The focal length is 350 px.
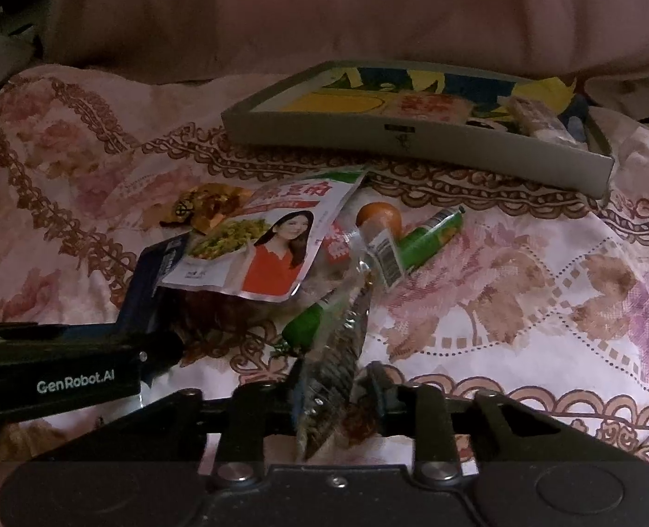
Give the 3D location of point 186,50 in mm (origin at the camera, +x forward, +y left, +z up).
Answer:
(652, 322, 500)

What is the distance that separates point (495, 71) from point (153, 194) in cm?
47.5

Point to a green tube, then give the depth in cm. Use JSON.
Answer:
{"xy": [427, 239], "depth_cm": 20.1}

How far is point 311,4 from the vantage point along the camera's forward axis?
0.505 metres

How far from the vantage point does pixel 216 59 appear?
64.0 centimetres

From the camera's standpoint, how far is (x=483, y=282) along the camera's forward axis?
0.182 metres

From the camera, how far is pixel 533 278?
0.571 ft

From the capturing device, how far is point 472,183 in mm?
235

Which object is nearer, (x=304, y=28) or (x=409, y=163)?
(x=409, y=163)

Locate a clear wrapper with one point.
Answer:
[334,353]

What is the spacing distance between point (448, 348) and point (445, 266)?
55 millimetres

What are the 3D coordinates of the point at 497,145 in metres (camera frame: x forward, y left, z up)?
(0.214, -0.121, 0.086)

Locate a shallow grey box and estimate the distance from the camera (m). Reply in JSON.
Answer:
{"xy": [427, 146], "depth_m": 0.242}

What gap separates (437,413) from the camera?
76 millimetres

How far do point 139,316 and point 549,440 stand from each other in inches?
8.15

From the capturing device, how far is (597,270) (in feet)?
0.519

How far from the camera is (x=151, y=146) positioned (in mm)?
387

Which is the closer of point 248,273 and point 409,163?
point 248,273

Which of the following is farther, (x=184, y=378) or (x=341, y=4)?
(x=341, y=4)

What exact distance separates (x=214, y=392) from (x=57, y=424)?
0.105m
